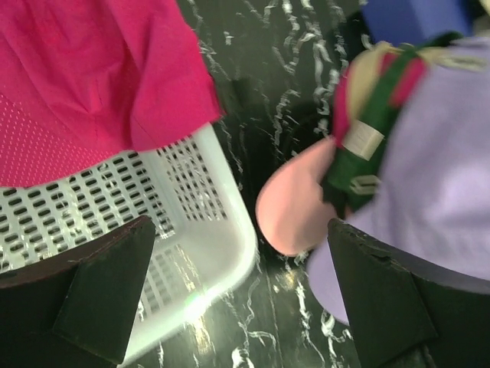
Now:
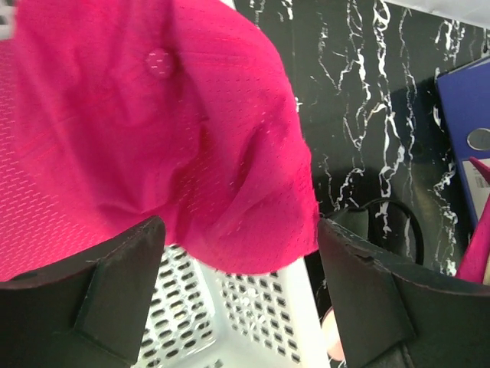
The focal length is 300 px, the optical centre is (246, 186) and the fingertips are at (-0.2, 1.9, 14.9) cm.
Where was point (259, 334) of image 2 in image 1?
[201, 211]
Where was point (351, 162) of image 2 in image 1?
[285, 85]
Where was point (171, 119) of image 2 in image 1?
[100, 35]
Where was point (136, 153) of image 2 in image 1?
[82, 71]
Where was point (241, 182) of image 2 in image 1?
[145, 61]
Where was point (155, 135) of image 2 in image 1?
[92, 53]
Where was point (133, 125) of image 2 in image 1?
[73, 46]
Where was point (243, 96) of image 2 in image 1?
out of view
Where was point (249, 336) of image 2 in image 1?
[197, 218]
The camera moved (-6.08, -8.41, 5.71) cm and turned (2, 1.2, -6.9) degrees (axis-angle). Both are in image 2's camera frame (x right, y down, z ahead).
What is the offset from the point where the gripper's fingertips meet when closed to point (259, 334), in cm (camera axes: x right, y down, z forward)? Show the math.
In image 1: (201, 211)
Lens distortion: small
Without the rotation = (201, 211) rotated by (-2, -1.2, 6.9) degrees = (191, 216)
Parallax in y = 216 − 334 = -118 px
Pixels from centre = 216 − 186 = 30 px
Depth = (focal length × move down − pixels from centre × move ahead) / parallax = (300 × (-8.41) − 30 × 5.71) / (-118) = (-2523 − 171.3) / (-118) = -2694.3 / (-118) = 22.8 cm
Right of the camera = (x − centre x) × depth / focal length = (259 − 246) × 22.8 / 300 = 1.0 cm
Down from the camera = (y − centre y) × depth / focal length = (334 − 186) × 22.8 / 300 = 11.2 cm
From the fingertips = (right, down, depth) − fingertips = (1.0, 11.2, 22.8) − (-0.2, 1.9, 14.9) = (1.2, 9.3, 7.9) cm
If I closed now, would that point be between the fingertips? no
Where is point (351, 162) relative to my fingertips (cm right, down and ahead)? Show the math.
In image 1: (285, 85)
Lens distortion: small
Without the rotation = (285, 85) rotated by (-2, -1.2, 6.9) degrees = (289, 102)
Parallax in x = 289 − 351 = -62 px
Pixels from centre = 289 − 246 = 43 px
Depth = (focal length × move right − pixels from centre × move ahead) / parallax = (300 × (-6.08) − 43 × 5.71) / (-62) = (-1824 − 245.53) / (-62) = -2069.53 / (-62) = 33.4 cm
Right of the camera = (x − centre x) × depth / focal length = (351 − 246) × 33.4 / 300 = 11.7 cm
Down from the camera = (y − centre y) × depth / focal length = (162 − 186) × 33.4 / 300 = -2.7 cm
From the fingertips = (right, down, depth) − fingertips = (11.7, -2.7, 33.4) − (-0.2, 1.9, 14.9) = (11.9, -4.6, 18.5) cm
If I closed now, would that point be between the fingertips? no
